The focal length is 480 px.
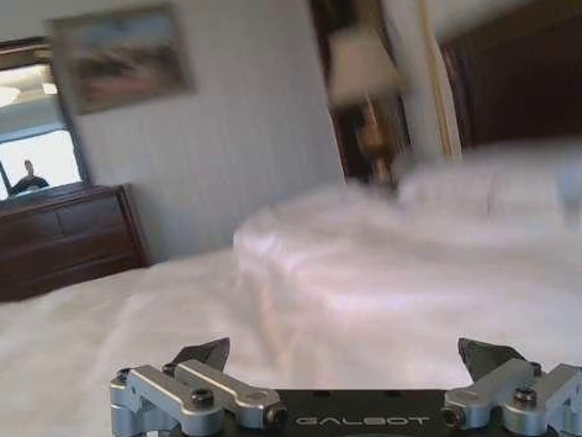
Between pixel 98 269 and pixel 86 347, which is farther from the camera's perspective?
pixel 98 269

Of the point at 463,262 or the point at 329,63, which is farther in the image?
the point at 329,63

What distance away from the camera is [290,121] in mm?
3660

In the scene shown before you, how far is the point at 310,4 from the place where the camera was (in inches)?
138.30

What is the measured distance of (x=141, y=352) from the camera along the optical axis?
79.5cm

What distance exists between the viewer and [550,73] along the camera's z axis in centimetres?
149.9

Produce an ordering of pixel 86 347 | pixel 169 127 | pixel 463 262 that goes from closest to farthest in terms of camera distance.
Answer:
pixel 463 262 → pixel 86 347 → pixel 169 127

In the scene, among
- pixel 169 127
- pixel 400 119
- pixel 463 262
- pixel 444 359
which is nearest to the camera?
pixel 444 359

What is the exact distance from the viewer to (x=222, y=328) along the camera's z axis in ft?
2.696

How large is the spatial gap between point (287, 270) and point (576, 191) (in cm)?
74.4

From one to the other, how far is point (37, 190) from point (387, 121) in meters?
2.333

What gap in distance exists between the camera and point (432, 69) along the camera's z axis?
2210 mm

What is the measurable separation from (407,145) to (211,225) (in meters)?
1.621

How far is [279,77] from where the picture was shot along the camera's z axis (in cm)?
360.8

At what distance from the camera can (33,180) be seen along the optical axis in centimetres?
326.9

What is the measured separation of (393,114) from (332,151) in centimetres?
112.6

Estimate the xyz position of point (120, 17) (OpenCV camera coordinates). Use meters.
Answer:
(-1.129, -1.330, 3.316)

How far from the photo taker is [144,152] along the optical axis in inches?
135.53

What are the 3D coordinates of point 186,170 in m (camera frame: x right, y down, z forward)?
(-0.740, -0.337, 3.520)

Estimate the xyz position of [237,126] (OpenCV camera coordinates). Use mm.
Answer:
(-385, -666, 3572)

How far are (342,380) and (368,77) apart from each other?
195.2 cm

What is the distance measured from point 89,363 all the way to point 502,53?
64.05 inches

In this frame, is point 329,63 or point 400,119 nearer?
point 400,119
